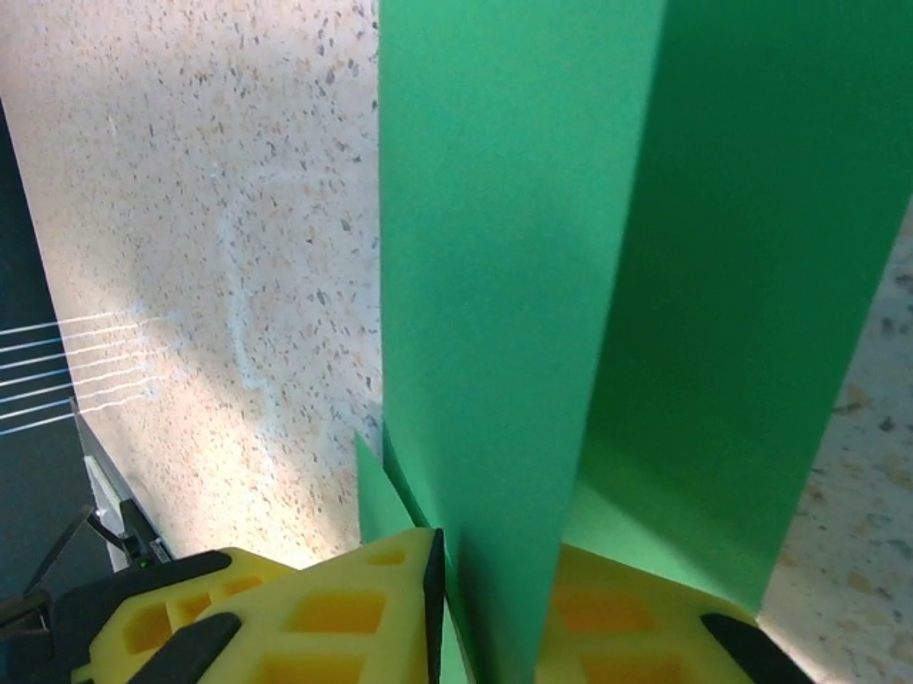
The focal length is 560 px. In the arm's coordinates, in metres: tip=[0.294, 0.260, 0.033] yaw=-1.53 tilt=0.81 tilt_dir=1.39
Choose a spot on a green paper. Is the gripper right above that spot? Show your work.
Green paper: at (385, 516)
Where the gripper would land: (466, 554)
Error right in the picture ≈ -0.053 m
Error up in the picture ≈ -0.029 m (measured in the arm's xy plane; from this camera angle, the point appears above the landing spot)
Picture right, in the arm's axes = (cos(yaw), sin(yaw)) = (cos(-1.53), sin(-1.53)) = (0.041, -0.999)
Picture up, in the arm's axes = (-sin(yaw), cos(yaw)) = (0.999, 0.041)
Move = error right × picture right + error up × picture up = -0.053 × (0.041, -0.999) + (-0.029) × (0.999, 0.041) = (-0.031, 0.052) m
Goal = tip + move = (0.294, 0.260) + (-0.031, 0.052) = (0.263, 0.312) m
Length of the move = √((-0.031)² + 0.052²) = 0.061 m
Lined up (within 0.02 m)? 0.061 ≥ 0.02, so no
